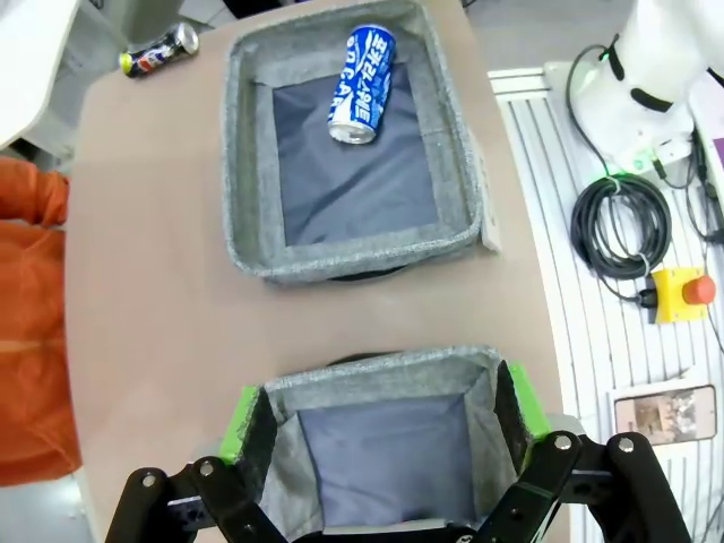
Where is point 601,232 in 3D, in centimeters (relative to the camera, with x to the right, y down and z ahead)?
(32.6, -6.2, 49.3)

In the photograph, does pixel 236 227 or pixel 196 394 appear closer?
pixel 236 227

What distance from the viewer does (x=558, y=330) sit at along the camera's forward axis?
507 mm

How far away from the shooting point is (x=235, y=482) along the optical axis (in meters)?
0.091

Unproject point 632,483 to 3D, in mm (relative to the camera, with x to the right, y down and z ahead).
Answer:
(62, 47, 71)

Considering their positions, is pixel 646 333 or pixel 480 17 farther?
pixel 480 17

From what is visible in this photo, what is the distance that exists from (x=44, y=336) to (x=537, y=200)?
0.710 metres

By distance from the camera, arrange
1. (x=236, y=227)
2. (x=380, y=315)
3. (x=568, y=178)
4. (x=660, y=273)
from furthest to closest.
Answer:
1. (x=568, y=178)
2. (x=660, y=273)
3. (x=380, y=315)
4. (x=236, y=227)

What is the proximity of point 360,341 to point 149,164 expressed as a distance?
0.356 meters

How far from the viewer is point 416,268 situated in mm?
405

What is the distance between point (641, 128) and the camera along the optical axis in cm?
41.7

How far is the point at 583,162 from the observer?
0.520 m

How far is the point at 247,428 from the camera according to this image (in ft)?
0.373

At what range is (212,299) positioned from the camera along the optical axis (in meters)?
0.432

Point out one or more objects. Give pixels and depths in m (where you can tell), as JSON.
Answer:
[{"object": "basket", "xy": [341, 255]}, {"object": "blue can", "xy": [362, 85], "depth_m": 0.391}, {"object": "dark can", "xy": [160, 51], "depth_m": 0.461}, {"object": "red button box", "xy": [689, 292], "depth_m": 0.409}]

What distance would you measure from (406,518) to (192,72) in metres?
0.612

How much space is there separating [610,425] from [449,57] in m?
0.525

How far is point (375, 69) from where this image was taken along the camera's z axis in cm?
39.7
